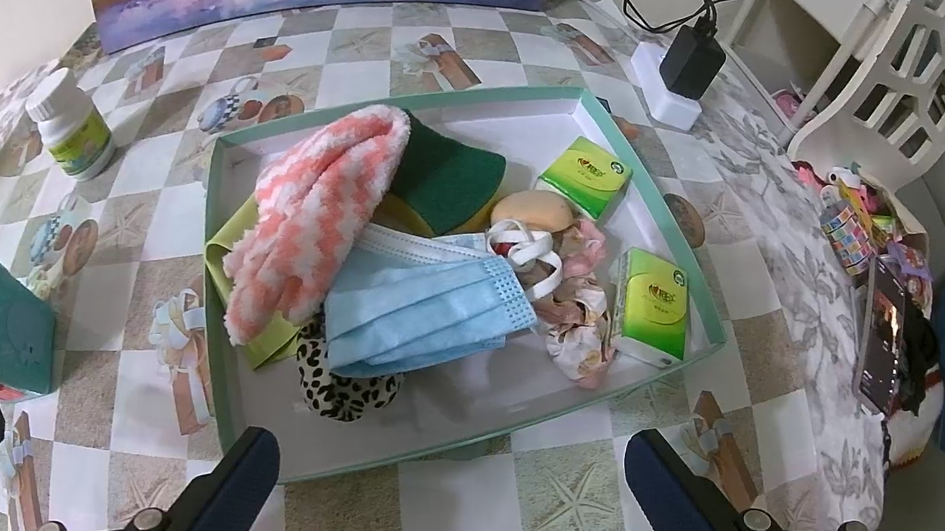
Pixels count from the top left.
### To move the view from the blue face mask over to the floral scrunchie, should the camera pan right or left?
right

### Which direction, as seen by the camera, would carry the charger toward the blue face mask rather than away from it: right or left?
left

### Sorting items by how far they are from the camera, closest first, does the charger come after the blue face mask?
yes

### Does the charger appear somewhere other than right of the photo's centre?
no

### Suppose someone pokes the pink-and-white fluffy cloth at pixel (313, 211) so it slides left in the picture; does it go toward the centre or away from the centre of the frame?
away from the centre

